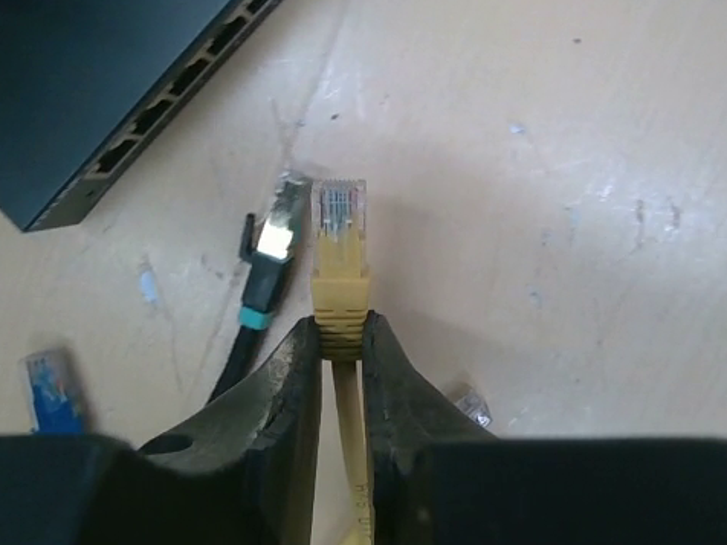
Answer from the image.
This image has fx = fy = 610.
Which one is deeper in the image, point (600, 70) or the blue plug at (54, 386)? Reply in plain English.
Comparing the blue plug at (54, 386) with point (600, 70), the object at greater depth is the blue plug at (54, 386).
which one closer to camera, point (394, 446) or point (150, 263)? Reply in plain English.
Looking at point (394, 446) and point (150, 263), the camera sits closer to point (394, 446).
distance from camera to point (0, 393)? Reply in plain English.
In this image, the depth of point (0, 393) is roughly 7.3 in.
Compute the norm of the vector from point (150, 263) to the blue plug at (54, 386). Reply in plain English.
Between point (150, 263) and the blue plug at (54, 386), the distance is 1.9 in.
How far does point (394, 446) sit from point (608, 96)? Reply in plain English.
Going straight from point (608, 96) to point (394, 446) covers 4.9 in.
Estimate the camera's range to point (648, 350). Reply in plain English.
The estimated depth of point (648, 350) from the camera is 6.6 in.
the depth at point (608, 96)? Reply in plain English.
The camera's distance to point (608, 96) comes out to 6.2 in.
